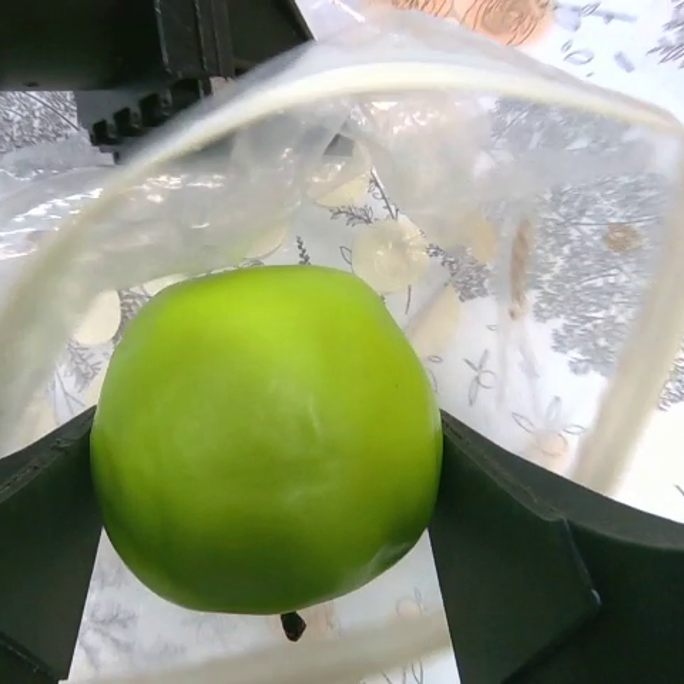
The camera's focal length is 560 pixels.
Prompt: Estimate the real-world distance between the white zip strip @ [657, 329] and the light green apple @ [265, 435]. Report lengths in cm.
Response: 16.8

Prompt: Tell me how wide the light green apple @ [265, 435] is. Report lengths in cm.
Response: 7.0

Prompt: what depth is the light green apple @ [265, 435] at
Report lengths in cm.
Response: 9.5

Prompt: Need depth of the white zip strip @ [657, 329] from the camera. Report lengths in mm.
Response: 193

